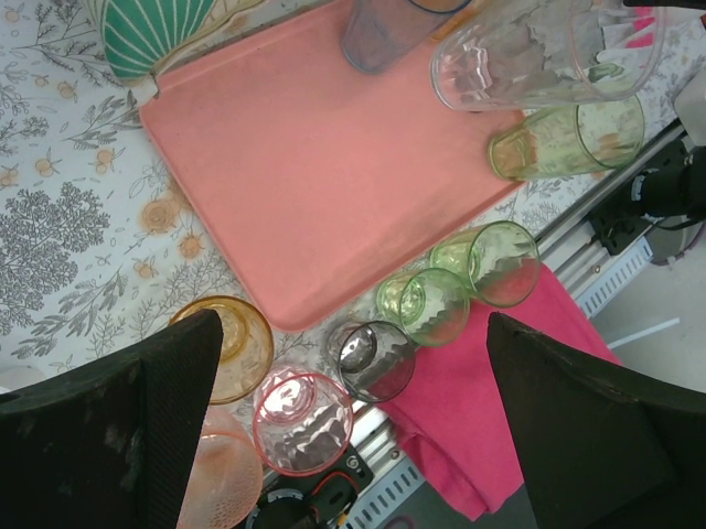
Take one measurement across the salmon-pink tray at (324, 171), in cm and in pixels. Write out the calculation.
True size ≈ 27.0 cm
Edge pixels: (269, 29), (416, 254)
Size in pixels = sqrt((416 - 269)^2 + (254 - 29)^2) = 269 px
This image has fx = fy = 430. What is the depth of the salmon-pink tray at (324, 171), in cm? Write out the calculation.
Depth = focal length * true size / size in pixels = 430 * 27.0 / 269 = 43.2 cm
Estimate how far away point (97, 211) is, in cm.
37.7
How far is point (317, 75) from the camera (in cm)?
43.8
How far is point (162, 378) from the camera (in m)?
0.104
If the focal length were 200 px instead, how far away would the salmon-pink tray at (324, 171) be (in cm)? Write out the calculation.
Depth = focal length * true size / size in pixels = 200 * 27.0 / 269 = 20.1 cm
